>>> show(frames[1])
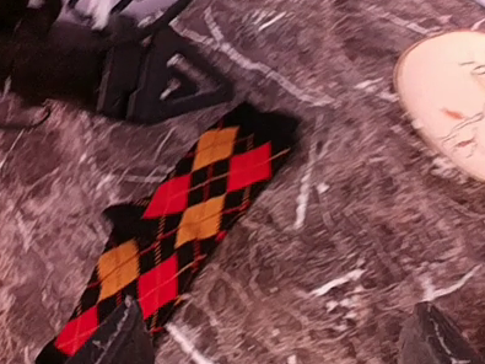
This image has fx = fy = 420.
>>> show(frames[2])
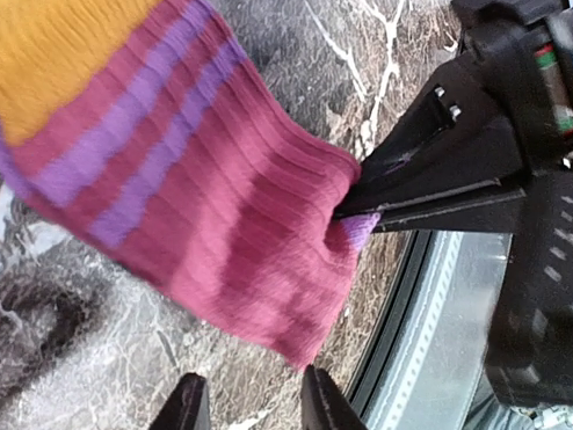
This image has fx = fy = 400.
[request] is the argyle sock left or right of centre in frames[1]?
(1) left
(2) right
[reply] 1
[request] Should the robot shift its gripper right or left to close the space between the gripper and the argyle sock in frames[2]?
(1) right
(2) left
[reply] 2
